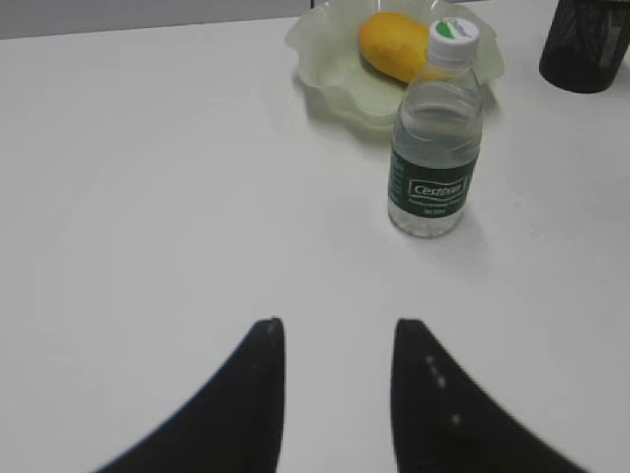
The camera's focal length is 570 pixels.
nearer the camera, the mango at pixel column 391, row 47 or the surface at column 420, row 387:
The surface at column 420, row 387
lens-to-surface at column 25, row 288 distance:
42.4 centimeters
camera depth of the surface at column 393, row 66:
56.3 centimeters
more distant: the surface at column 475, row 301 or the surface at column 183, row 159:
The surface at column 183, row 159
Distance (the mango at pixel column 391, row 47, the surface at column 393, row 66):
1.9 centimeters
